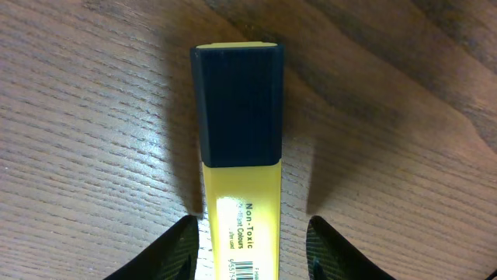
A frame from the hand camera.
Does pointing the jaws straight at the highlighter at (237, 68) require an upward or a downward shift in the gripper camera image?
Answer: Up
